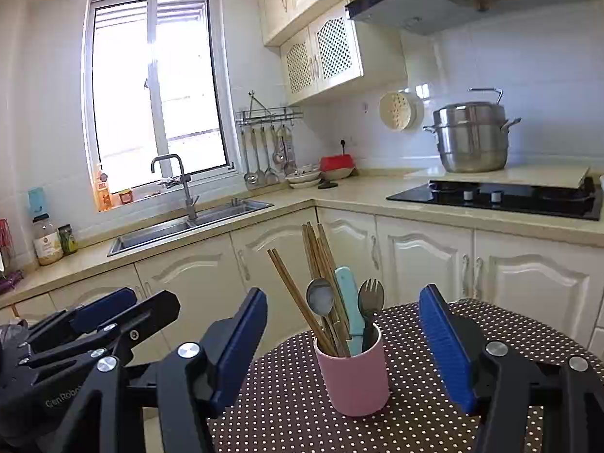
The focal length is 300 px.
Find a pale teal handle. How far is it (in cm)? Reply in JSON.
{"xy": [345, 279], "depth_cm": 37.1}
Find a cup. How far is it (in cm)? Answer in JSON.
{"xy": [356, 382], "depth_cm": 30.3}
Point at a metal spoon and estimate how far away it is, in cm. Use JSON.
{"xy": [272, 179], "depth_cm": 183.1}
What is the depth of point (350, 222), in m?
1.229
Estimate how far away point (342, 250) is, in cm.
133.5
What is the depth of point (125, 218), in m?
1.323
